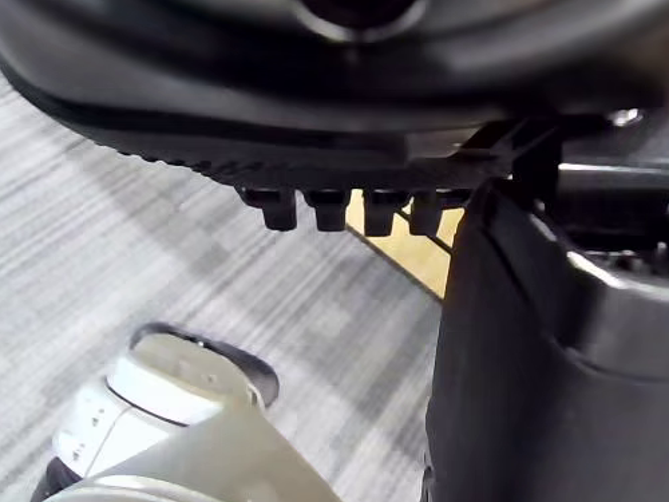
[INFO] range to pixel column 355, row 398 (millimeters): 564
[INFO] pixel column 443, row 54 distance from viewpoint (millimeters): 42
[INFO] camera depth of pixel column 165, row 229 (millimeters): 615
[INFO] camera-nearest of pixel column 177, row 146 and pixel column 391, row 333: pixel column 177, row 146
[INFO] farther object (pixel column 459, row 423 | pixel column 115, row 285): pixel column 115, row 285
